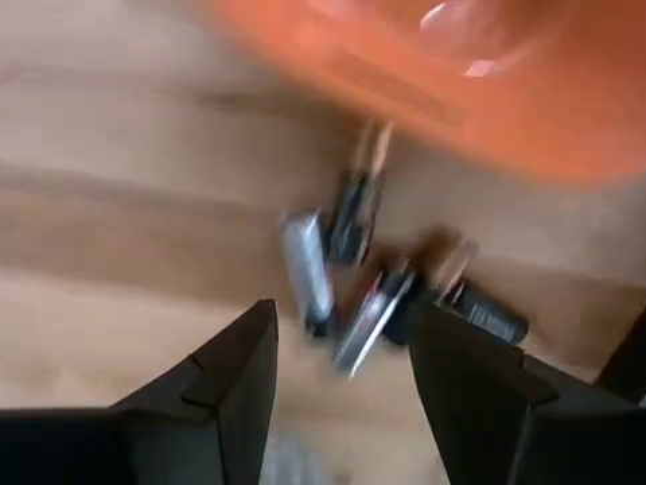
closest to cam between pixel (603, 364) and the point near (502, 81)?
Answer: point near (502, 81)
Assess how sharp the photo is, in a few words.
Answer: Noticeably blurry, with soft details
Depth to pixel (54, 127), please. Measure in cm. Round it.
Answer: 13
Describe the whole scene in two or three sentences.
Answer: Several small battery-like cylinders, some black with copper-coloured ends and some silvery, lie in a loose cluster on a light wooden surface. A glossy, rounded object sits at the top right, only partly in view. Two dark gripper fingers reach in from the bottom of the photo.
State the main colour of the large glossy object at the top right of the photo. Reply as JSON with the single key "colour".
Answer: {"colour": "orange"}
